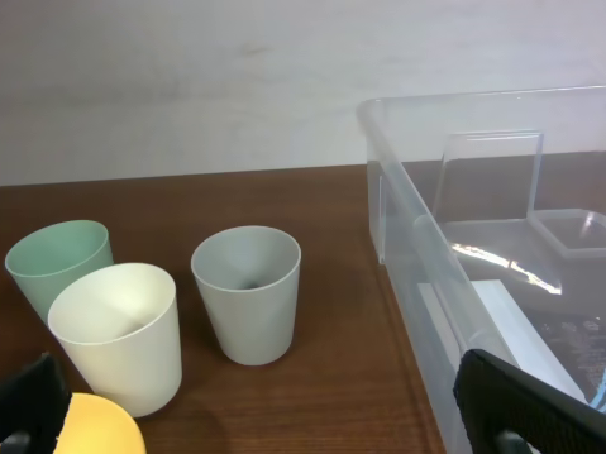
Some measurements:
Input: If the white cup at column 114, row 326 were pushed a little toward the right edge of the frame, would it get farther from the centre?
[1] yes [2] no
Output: 2
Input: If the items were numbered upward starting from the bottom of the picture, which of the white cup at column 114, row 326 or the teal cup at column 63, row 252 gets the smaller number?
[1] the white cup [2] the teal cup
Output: 1
